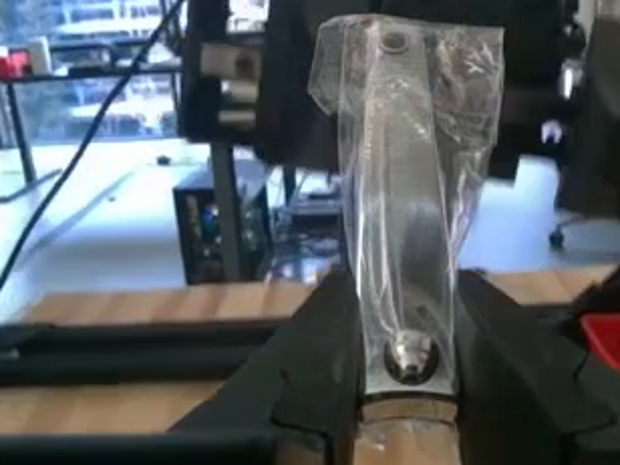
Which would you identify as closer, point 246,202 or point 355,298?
point 355,298

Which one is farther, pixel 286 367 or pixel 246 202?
pixel 246 202

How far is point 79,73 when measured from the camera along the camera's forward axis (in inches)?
157.57

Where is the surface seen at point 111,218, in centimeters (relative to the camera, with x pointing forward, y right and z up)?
(359.7, -106.7, 8.2)

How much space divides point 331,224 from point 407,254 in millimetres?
2778

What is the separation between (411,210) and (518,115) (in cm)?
11.0

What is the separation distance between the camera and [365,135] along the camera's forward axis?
4.78 inches

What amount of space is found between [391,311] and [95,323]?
0.624 meters

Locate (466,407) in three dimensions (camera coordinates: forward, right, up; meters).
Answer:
(0.086, 0.021, -0.023)

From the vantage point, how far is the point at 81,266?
9.809ft

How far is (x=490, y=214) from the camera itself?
3.247 metres

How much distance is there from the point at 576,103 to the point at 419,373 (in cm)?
13.9

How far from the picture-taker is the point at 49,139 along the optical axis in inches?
175.97

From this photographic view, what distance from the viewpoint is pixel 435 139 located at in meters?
0.122

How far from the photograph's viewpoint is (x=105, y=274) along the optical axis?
288.8cm

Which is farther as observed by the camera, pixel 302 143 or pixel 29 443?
pixel 302 143

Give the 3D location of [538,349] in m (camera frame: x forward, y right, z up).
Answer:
(0.076, 0.027, -0.014)

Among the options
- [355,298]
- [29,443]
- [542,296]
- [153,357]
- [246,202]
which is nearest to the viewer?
[29,443]

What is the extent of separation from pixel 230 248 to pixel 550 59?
1818 mm

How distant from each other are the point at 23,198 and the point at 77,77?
2.699ft

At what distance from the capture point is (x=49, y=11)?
172.92 inches

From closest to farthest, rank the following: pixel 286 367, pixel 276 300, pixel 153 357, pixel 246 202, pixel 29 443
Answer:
1. pixel 29 443
2. pixel 286 367
3. pixel 153 357
4. pixel 276 300
5. pixel 246 202

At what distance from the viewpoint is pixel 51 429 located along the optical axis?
518 mm
